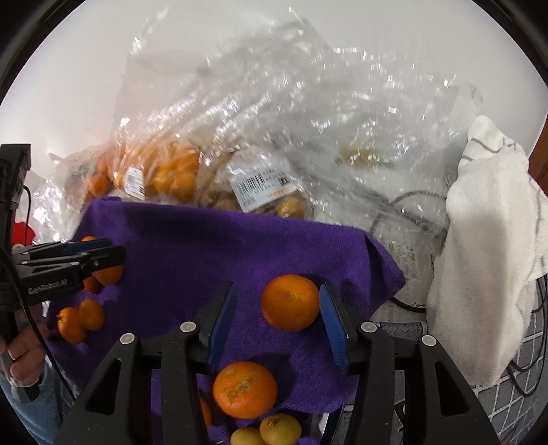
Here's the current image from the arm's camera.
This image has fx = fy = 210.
the spot at (261, 95) distance from viewpoint ... 17.3 cm.
the spot at (277, 214) range from camera ... 17.6 cm.
distance between the spot at (403, 95) and the spot at (314, 251) ... 15.3 cm.
the spot at (403, 95) distance from lens ... 12.6 cm.
camera depth of the spot at (284, 66) ... 15.4 cm.
lens-to-spot at (104, 301) distance ... 16.0 cm.
distance from camera to the spot at (311, 284) ... 13.2 cm.
measured depth of the spot at (314, 251) ... 14.5 cm.
